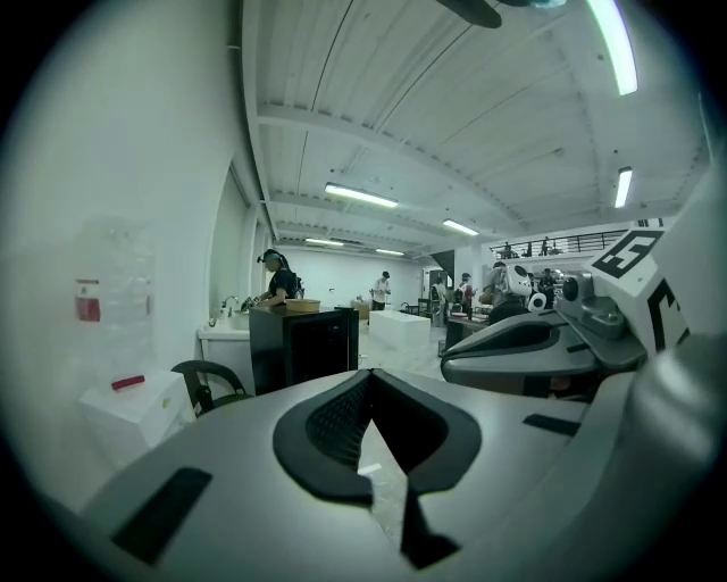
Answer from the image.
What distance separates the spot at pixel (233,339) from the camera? 1.074 m
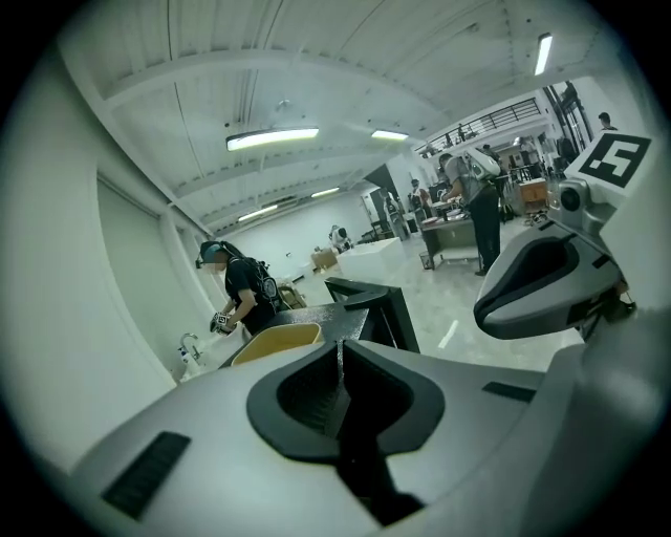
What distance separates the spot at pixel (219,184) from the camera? 2.008 m
